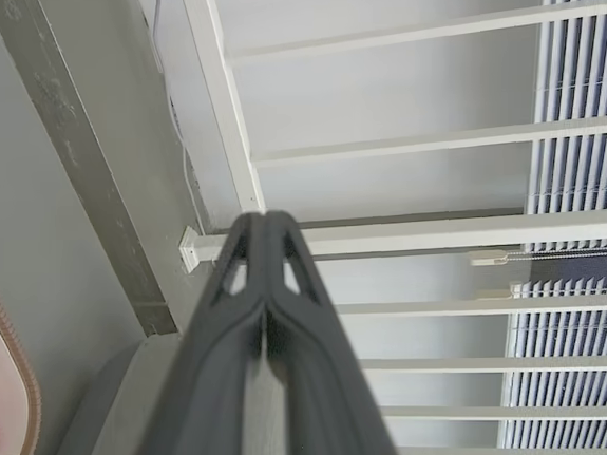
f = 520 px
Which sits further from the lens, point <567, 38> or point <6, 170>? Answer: Point <567, 38>.
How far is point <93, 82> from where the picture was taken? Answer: 725 millimetres.
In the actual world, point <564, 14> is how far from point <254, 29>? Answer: 534 millimetres.
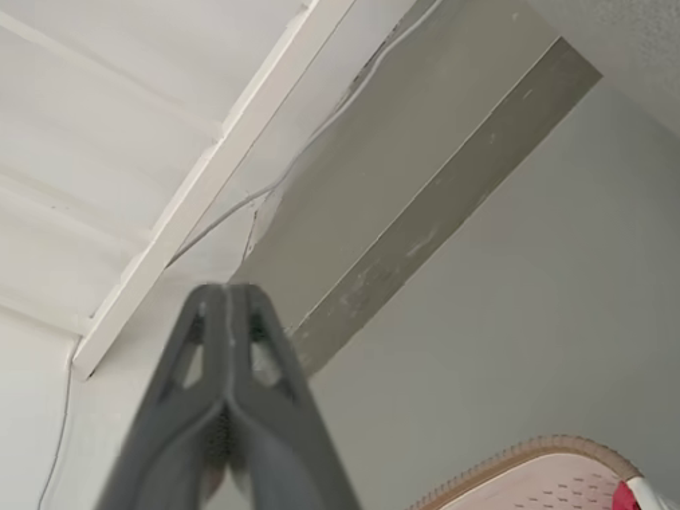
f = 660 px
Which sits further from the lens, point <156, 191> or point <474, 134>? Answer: Point <156, 191>.
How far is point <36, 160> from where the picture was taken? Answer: 982 millimetres.
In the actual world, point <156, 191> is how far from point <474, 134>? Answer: 554 millimetres.
